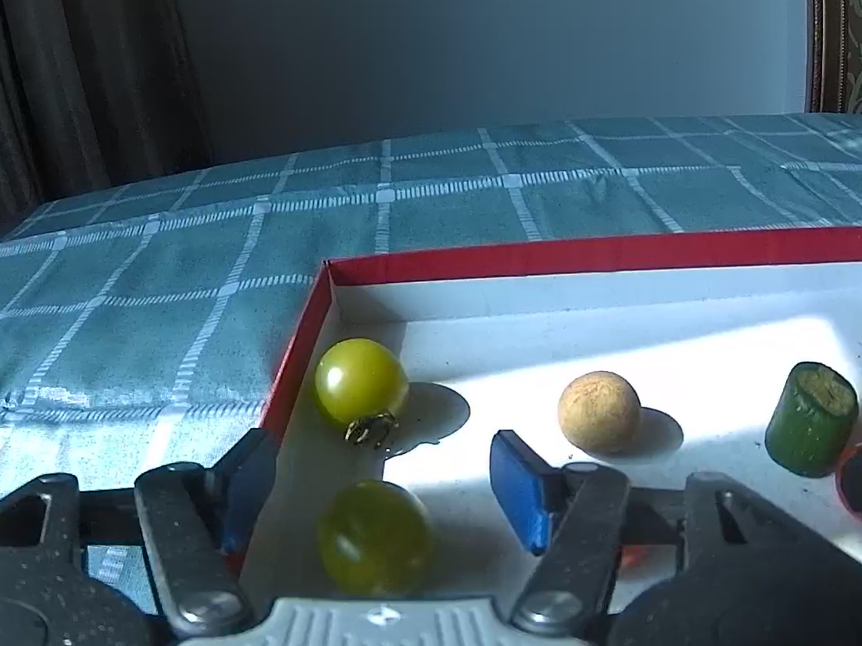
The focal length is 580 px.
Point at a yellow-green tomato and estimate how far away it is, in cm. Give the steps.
Pixel: (361, 380)
Edges: (316, 388), (403, 372)
Apparent span = √((403 - 316)² + (388 - 372)²) = 88 px
True span ≈ 3.2 cm
Depth = focal length · true span / apparent span = 580 · 3.2 / 88 = 21.1 cm
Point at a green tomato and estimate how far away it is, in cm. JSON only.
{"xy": [374, 538], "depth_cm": 13.7}
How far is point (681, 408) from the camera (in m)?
0.201
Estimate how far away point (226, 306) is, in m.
0.314
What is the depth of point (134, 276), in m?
0.367
